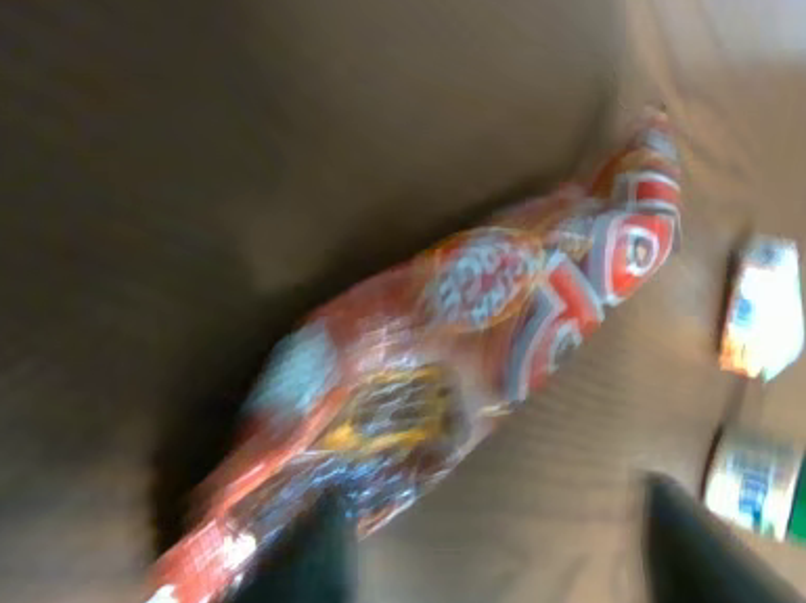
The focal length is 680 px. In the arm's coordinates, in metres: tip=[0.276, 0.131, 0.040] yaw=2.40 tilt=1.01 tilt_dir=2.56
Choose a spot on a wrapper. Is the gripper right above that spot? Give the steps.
Wrapper: pixel (432, 363)
Spot straight below the gripper: (322, 470)
Offset right in the image ≈ 0.025 m
Offset up in the image ≈ 0.012 m
Image right, in the arm's axes = (cos(yaw), sin(yaw)) = (cos(2.40), sin(2.40)) = (-0.737, 0.675)
Image up, in the arm's axes = (-sin(yaw), cos(yaw)) = (-0.675, -0.737)
Move = offset right * image right + offset up * image up = 0.025 * (-0.737, 0.675) + 0.012 * (-0.675, -0.737) = (-0.027, 0.008) m
Goal = tip + move = (0.276, 0.131) + (-0.027, 0.008) = (0.249, 0.139) m
Distance to move = sqrt((-0.027)^2 + 0.008^2) = 0.028 m
Lined up (within 0.02 m)? 0.028 >= 0.02, so no
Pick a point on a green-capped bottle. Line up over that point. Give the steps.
Green-capped bottle: pixel (769, 484)
Spot straight below the gripper: (322, 470)
Offset right in the image ≈ 0.387 m
Offset up in the image ≈ -0.207 m
Image right, in the arm's axes = (cos(yaw), sin(yaw)) = (cos(2.40), sin(2.40)) = (-0.737, 0.675)
Image up, in the arm's axes = (-sin(yaw), cos(yaw)) = (-0.675, -0.737)
Move = offset right * image right + offset up * image up = 0.387 * (-0.737, 0.675) + (-0.207) * (-0.675, -0.737) = (-0.145, 0.414) m
Goal = tip + move = (0.276, 0.131) + (-0.145, 0.414) = (0.131, 0.545) m
Distance to move = sqrt((-0.145)^2 + 0.414^2) = 0.439 m
Lined up before the move (within 0.02 m)? 0.439 >= 0.02, so no
